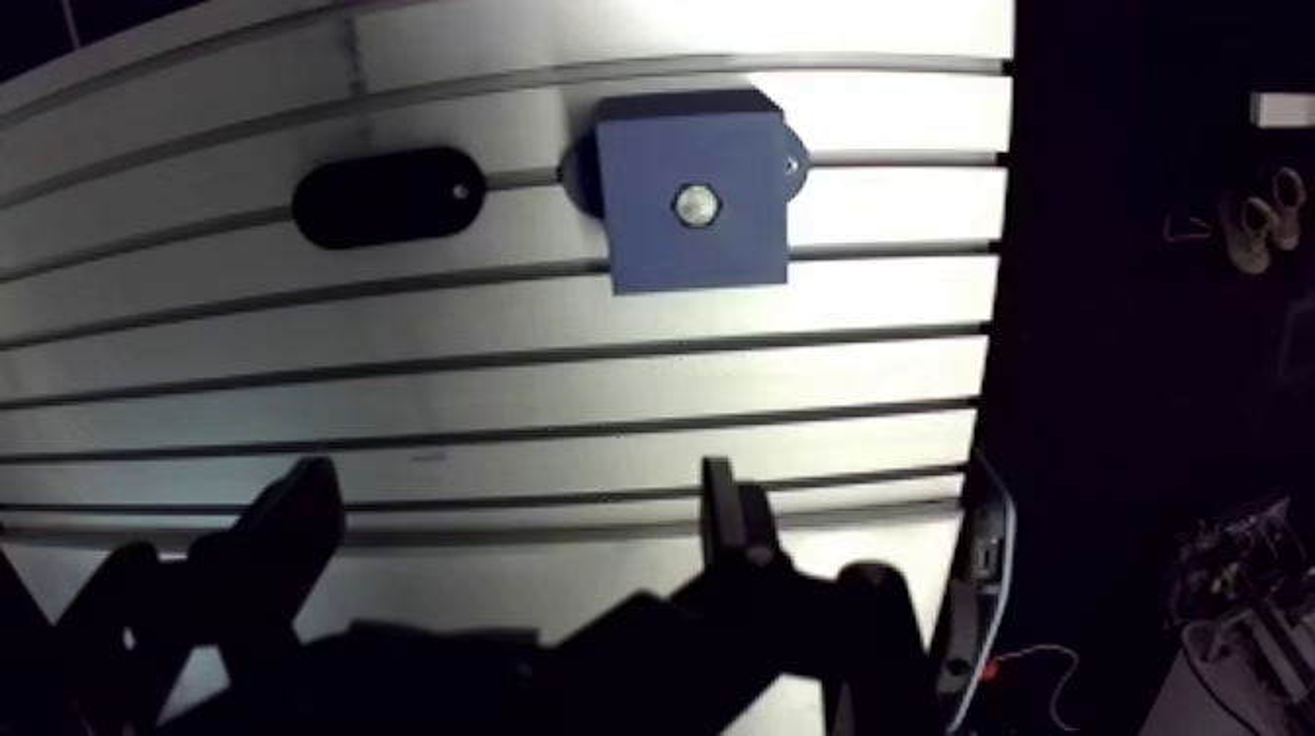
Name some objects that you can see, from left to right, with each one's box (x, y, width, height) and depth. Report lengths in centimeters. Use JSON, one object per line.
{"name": "black oval plate", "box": [292, 147, 195, 104], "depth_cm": 34.9}
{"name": "blue box", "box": [597, 90, 194, 204], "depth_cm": 28.1}
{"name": "shoe", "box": [1215, 192, 65, 84], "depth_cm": 122.8}

